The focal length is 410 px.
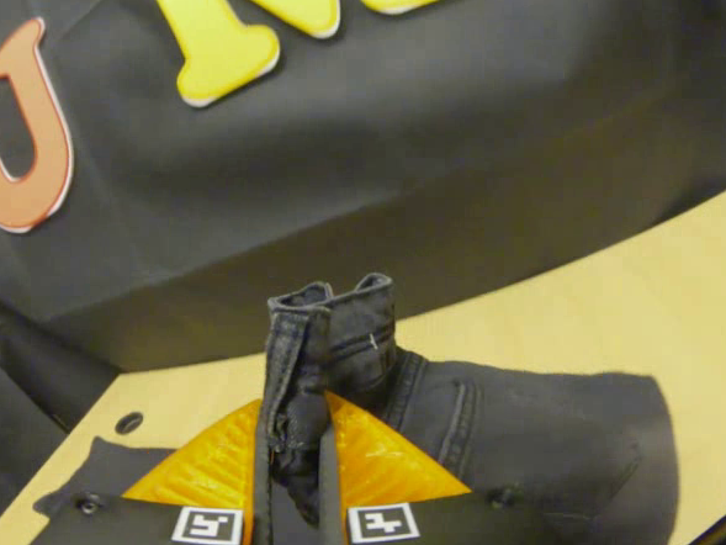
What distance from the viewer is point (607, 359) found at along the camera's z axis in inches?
12.16

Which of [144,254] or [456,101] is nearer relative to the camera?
[456,101]

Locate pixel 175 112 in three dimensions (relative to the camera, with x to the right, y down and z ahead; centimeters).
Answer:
(-18.3, -18.1, 33.1)

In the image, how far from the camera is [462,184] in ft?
1.203

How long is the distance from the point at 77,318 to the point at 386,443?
0.564m

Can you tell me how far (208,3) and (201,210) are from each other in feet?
0.813

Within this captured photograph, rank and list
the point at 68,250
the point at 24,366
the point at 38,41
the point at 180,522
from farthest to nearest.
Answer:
the point at 24,366
the point at 68,250
the point at 38,41
the point at 180,522

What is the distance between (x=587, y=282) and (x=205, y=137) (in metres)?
0.458

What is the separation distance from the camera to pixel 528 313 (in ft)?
1.375

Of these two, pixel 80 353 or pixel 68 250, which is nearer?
pixel 68 250

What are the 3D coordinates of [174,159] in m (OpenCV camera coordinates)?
(-0.192, -0.131, 0.356)

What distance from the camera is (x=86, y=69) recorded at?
0.296 meters

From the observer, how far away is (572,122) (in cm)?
32.3

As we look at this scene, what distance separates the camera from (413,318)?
49.7cm

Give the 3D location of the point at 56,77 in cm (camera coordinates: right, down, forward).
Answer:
(-34.3, -25.2, 29.4)

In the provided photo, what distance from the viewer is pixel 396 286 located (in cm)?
45.1

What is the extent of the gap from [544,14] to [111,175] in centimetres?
49.1

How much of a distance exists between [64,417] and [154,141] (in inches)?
25.77

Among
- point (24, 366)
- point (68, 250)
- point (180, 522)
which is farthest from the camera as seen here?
point (24, 366)

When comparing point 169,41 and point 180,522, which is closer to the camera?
point 180,522

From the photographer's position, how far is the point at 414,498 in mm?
82

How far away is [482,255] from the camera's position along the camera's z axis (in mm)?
424

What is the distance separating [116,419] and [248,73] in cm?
58.2
